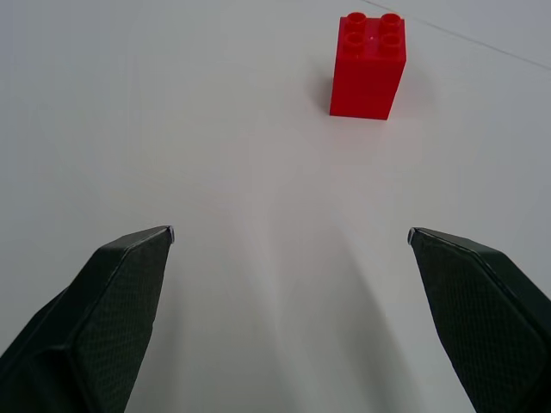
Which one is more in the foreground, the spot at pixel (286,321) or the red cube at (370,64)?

the spot at pixel (286,321)

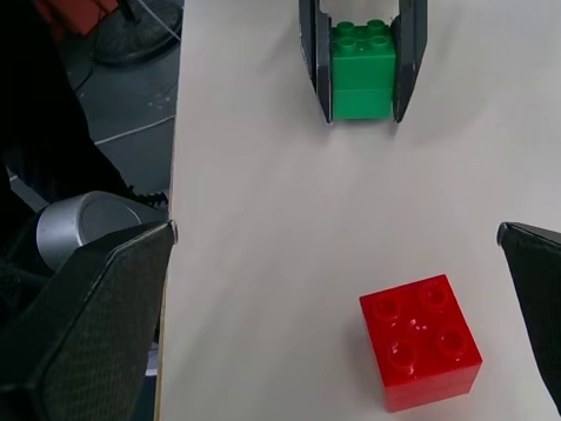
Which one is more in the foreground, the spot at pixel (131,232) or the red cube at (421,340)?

the spot at pixel (131,232)

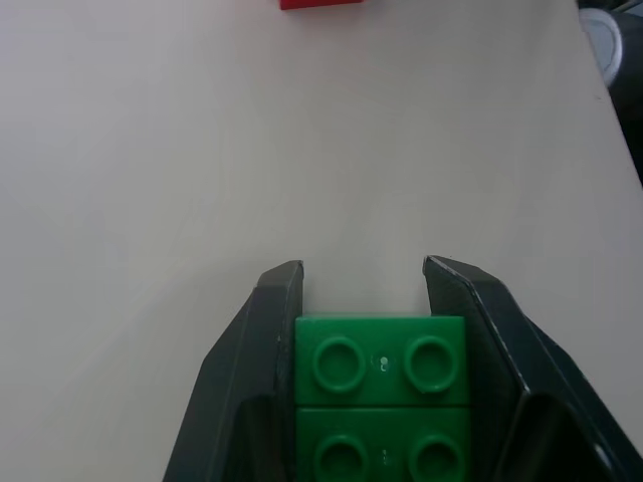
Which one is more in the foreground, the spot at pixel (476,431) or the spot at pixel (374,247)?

the spot at pixel (476,431)

